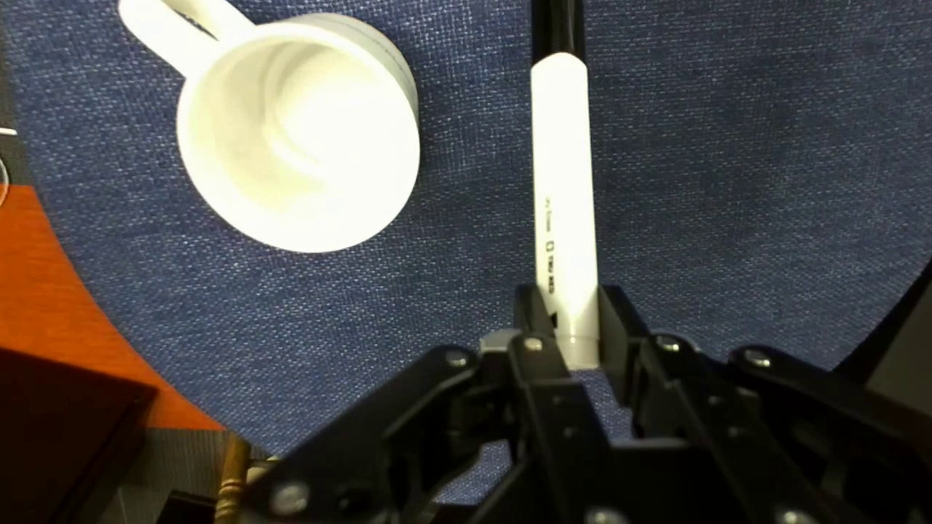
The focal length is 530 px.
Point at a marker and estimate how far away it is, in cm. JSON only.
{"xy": [563, 167], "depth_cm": 17.6}
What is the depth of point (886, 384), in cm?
84.2
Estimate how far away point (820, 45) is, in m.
0.313
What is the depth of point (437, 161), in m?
0.325
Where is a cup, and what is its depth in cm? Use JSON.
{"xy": [298, 132], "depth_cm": 29.4}
